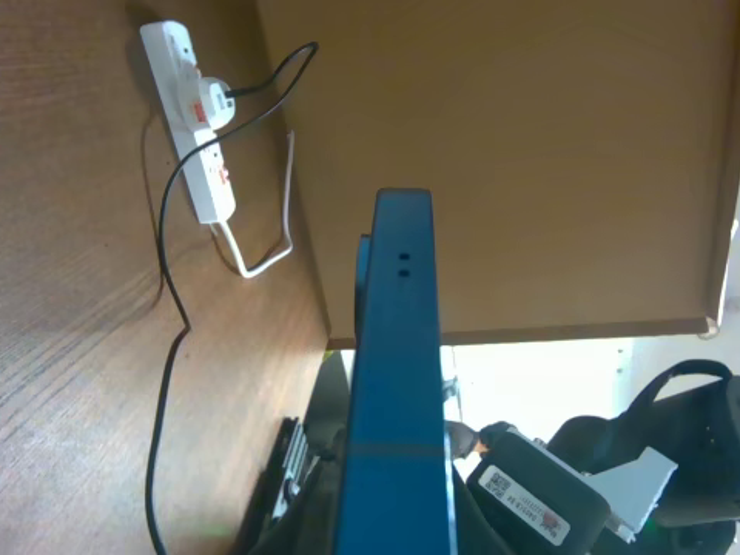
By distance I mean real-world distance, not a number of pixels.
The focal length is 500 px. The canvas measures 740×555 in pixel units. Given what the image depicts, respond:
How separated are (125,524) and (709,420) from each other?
0.41 m

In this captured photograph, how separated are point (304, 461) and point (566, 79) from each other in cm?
74.8

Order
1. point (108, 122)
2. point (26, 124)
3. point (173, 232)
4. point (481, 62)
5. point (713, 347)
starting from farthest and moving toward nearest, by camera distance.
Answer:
point (713, 347) → point (481, 62) → point (173, 232) → point (108, 122) → point (26, 124)

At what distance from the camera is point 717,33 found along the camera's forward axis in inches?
29.52

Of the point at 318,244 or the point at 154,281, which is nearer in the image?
the point at 154,281

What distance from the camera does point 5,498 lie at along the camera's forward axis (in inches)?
12.05

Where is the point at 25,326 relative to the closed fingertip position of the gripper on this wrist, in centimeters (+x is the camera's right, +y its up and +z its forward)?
(-22.6, 0.3, 23.7)

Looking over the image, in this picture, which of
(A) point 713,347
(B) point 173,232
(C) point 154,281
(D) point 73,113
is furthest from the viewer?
(A) point 713,347

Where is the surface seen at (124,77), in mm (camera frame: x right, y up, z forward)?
(-222, 181, 464)

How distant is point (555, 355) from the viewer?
257.8 centimetres

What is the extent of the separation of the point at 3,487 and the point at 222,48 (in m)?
0.58

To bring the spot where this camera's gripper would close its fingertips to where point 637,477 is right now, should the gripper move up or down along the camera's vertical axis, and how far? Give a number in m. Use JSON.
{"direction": "down", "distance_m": 0.034}

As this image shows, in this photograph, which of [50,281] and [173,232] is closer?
[50,281]

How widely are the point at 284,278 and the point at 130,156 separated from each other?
0.39m

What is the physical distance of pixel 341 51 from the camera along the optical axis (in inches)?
33.35

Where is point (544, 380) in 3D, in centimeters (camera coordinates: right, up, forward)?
(94.7, -55.4, 265.2)

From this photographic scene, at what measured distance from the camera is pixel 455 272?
3.224ft

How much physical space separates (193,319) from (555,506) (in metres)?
0.46

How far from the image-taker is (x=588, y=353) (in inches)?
100.11

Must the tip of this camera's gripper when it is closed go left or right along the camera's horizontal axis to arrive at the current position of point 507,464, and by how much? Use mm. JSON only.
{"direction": "right", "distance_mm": 42}

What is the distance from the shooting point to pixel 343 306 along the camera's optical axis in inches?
41.85

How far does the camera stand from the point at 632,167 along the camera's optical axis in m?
0.85

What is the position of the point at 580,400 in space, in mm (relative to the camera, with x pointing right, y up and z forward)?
(1156, -673, 2678)

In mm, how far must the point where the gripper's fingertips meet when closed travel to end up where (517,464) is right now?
87

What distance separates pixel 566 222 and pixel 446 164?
249mm

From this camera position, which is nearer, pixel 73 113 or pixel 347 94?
pixel 73 113

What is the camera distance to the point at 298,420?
77.7 cm
